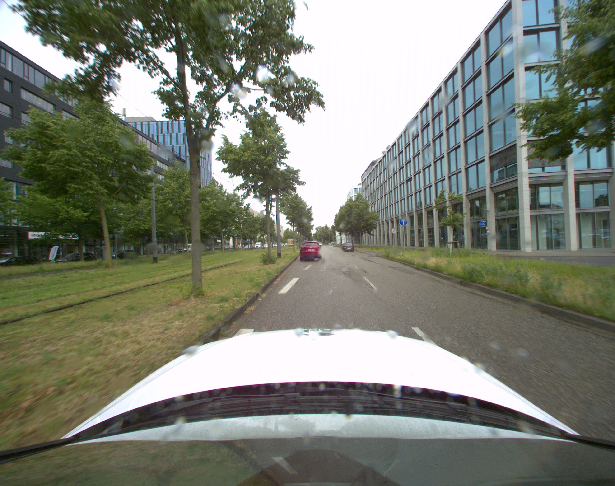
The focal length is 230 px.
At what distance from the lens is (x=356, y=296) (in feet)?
20.8

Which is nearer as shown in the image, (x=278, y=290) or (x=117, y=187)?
(x=278, y=290)

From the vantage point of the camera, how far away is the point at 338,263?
16164 mm

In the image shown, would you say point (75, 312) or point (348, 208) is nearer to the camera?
point (75, 312)

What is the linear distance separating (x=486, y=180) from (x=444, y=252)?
17710 mm

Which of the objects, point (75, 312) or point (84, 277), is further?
point (84, 277)

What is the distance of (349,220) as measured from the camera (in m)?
47.4

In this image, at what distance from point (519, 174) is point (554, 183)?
16.1 feet

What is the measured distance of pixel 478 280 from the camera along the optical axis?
7.22m

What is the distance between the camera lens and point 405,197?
49690 millimetres

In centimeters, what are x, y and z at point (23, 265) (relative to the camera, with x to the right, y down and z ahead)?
(-2422, 199, 1933)

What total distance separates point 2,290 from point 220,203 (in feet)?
85.1

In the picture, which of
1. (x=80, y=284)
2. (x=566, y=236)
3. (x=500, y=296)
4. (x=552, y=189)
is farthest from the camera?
(x=552, y=189)

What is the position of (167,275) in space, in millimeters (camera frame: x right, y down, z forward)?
(-6808, 1588, 10869)

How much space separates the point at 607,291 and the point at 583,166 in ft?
89.3

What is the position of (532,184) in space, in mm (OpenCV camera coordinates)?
(22554, -5802, 23546)

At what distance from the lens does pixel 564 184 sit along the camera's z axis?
21.9 meters

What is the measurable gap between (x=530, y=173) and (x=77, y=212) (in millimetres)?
43647

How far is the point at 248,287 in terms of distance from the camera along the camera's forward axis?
6.87 metres

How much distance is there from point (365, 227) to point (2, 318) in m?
44.3

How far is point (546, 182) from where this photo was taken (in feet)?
75.3

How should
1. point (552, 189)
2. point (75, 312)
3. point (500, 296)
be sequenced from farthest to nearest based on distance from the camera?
1. point (552, 189)
2. point (500, 296)
3. point (75, 312)

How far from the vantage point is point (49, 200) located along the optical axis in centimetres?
2108
